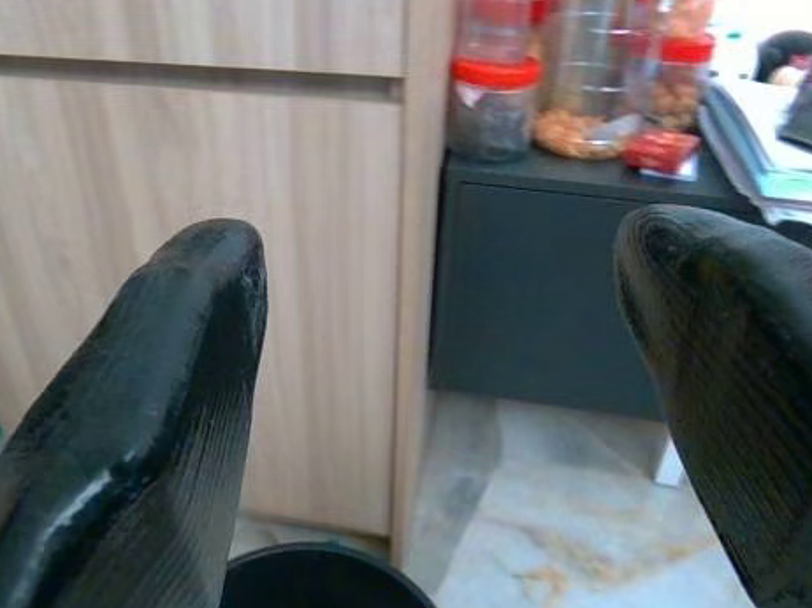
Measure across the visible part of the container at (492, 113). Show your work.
True size: about 10.6 cm
Endpoints: (489, 160), (496, 64)
Apparent size = sqrt((496 - 489)^2 + (160 - 64)^2) = 96 px
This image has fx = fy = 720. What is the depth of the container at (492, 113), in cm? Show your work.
Depth = focal length * true size / apparent size = 720 * 10.6 / 96 = 79.5 cm
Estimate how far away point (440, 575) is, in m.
0.973
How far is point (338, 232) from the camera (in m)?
0.694
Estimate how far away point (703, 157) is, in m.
0.852
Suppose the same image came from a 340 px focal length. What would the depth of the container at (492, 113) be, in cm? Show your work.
Depth = focal length * true size / apparent size = 340 * 10.6 / 96 = 37.5 cm
